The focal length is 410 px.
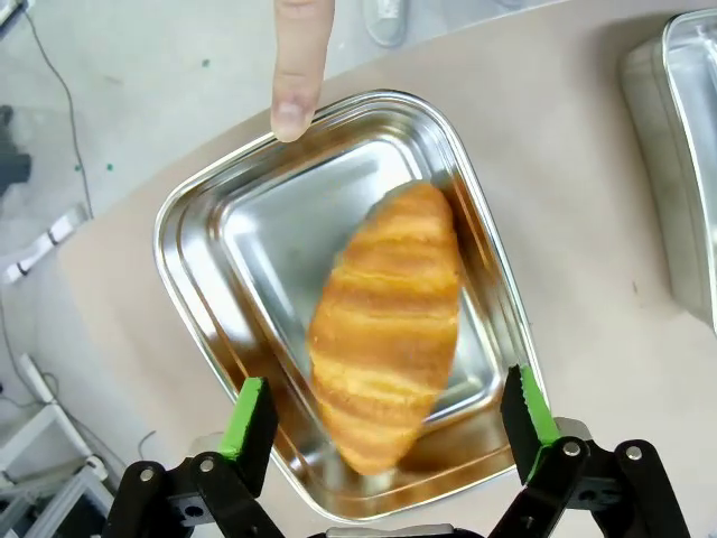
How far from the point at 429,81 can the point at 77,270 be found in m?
0.229

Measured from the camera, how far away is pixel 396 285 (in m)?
0.166

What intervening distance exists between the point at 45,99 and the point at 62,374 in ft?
3.360

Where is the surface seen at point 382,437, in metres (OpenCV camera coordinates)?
(0.011, 0.074, 0.175)

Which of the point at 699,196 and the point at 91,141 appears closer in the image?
the point at 699,196

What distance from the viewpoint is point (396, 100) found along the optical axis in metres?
0.136

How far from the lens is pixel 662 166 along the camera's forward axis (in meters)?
0.168

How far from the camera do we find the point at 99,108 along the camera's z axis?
102.2 centimetres

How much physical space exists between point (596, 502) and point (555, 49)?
204mm

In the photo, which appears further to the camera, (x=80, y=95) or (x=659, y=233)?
(x=80, y=95)

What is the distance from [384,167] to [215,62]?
105.8 centimetres

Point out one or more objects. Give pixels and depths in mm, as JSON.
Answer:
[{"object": "bread", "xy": [387, 325], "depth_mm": 166}, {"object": "container", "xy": [202, 224], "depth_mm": 181}]

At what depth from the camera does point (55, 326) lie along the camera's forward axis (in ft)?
3.917

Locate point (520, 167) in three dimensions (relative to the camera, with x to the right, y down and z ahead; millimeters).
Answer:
(82, -55, 192)

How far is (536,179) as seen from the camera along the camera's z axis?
0.634ft

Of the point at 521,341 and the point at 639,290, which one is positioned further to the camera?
the point at 639,290

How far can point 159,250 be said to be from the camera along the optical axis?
150mm

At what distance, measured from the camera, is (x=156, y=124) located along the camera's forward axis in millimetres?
1041
